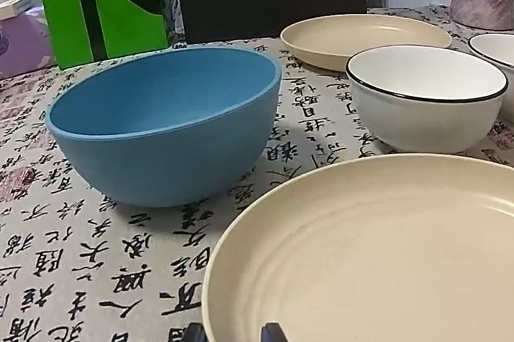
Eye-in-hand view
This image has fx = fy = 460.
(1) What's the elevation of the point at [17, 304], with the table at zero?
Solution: 0 mm
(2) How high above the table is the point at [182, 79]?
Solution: 53 mm
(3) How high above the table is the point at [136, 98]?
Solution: 46 mm
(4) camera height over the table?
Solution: 172 mm
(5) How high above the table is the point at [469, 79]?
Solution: 47 mm
